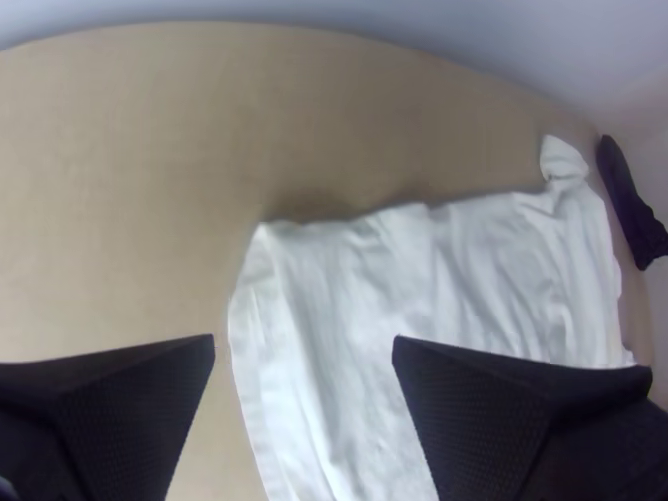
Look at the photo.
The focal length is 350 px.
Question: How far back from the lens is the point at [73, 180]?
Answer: 15.4cm

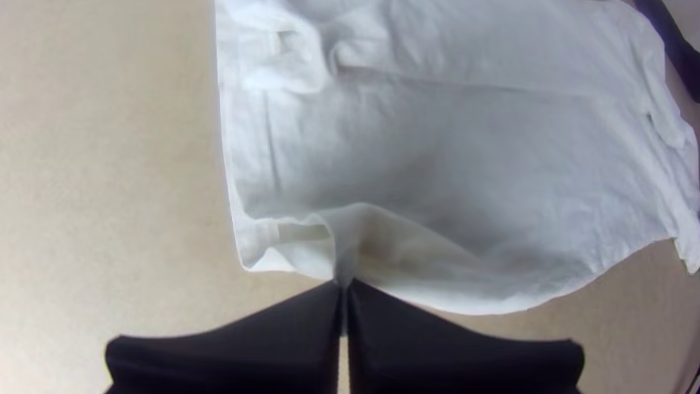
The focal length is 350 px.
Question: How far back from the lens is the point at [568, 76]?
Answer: 25.6cm

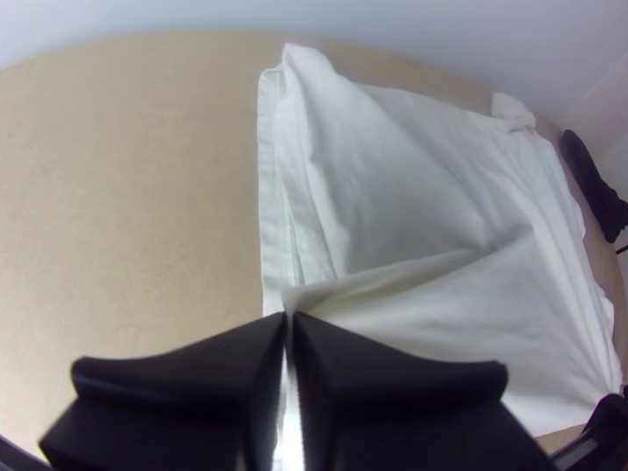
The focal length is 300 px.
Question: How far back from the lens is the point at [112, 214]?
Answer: 16.7cm

